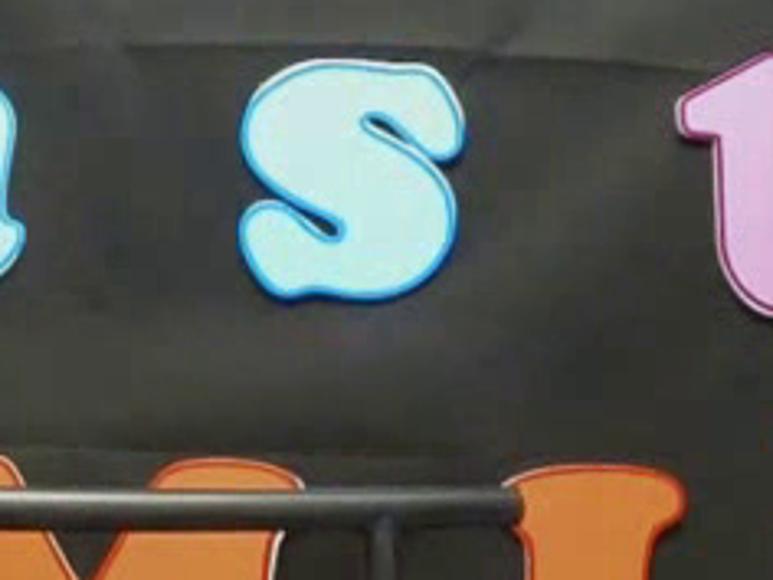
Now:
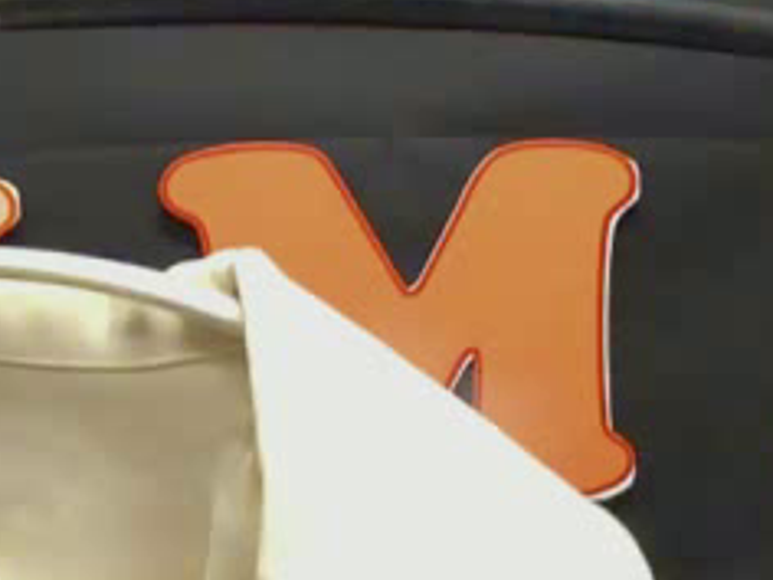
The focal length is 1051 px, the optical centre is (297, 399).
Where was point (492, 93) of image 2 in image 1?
[177, 405]
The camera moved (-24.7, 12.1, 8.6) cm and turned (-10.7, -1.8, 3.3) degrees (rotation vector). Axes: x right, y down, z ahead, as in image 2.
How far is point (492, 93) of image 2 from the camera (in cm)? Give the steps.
Same point in image 1: (177, 405)
Lens distortion: too large to triangulate
Depth: about 81.5 cm
